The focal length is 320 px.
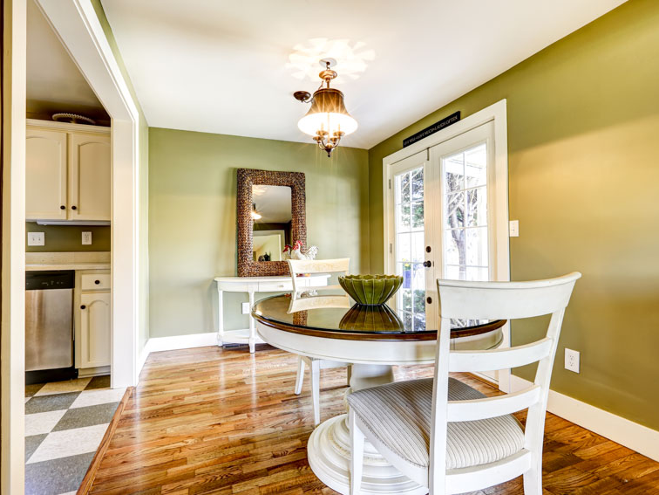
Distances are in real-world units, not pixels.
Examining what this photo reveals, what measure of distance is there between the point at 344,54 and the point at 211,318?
2806 millimetres

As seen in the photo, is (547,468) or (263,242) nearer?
(547,468)

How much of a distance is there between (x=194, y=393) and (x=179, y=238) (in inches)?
66.9

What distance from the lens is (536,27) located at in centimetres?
192

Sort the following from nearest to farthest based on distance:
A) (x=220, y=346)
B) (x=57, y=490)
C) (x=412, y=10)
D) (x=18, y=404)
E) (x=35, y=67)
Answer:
(x=18, y=404) → (x=57, y=490) → (x=412, y=10) → (x=35, y=67) → (x=220, y=346)

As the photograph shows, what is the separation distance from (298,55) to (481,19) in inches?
43.3

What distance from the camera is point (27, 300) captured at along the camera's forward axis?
91.8 inches

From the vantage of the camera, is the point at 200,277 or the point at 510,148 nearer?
the point at 510,148

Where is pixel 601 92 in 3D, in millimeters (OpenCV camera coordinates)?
(1518, -866, 1849)

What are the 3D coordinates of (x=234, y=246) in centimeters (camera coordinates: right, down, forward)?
(-108, -1, 357)

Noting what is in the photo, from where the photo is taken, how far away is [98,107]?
9.04 feet

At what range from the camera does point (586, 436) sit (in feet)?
5.96

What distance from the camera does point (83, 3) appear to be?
4.30ft

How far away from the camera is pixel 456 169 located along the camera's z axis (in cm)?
286

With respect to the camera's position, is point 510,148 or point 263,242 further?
point 263,242

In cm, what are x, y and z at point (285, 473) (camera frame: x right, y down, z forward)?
(-20, 103, 146)

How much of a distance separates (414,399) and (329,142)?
159cm

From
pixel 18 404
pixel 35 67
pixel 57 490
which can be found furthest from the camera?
pixel 35 67

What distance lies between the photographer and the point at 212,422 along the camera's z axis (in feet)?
6.18

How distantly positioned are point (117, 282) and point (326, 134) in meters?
1.87

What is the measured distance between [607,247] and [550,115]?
895 millimetres

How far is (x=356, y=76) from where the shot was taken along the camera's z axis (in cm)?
241

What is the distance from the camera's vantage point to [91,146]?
8.55ft
